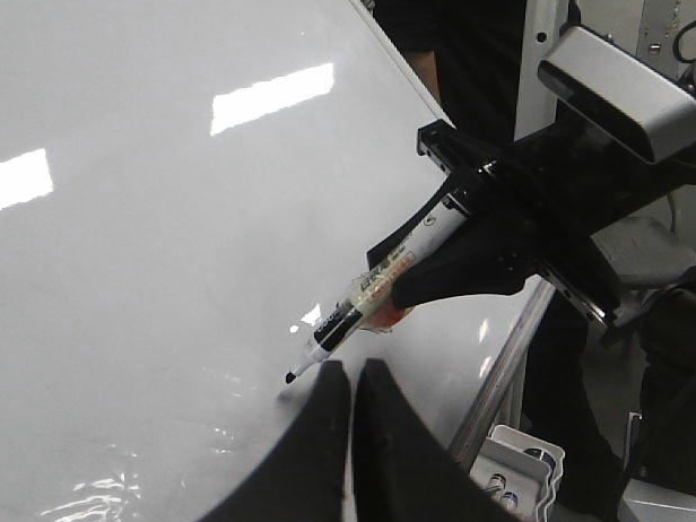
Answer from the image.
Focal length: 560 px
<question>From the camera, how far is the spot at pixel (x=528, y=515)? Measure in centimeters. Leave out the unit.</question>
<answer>54.2</answer>
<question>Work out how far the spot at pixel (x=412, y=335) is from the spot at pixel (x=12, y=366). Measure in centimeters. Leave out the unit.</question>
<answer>26.5</answer>
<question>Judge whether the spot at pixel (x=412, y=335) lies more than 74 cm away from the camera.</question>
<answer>nope</answer>
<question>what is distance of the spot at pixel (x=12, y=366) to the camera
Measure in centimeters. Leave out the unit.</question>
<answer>22.4</answer>
